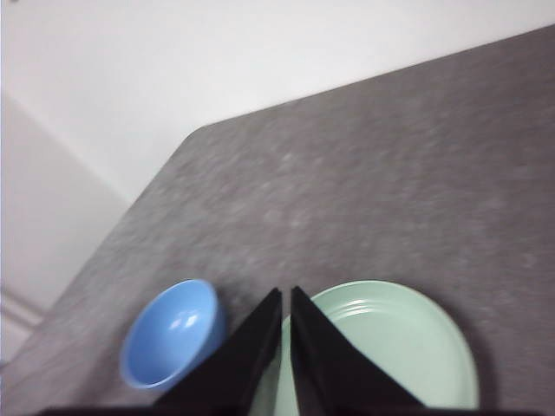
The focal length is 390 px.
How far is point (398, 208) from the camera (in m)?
0.476
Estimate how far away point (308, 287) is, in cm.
46.7
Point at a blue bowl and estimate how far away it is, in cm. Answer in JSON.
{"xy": [171, 334], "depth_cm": 52.1}
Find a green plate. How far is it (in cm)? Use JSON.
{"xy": [398, 346], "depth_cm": 35.5}
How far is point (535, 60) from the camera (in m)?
0.532
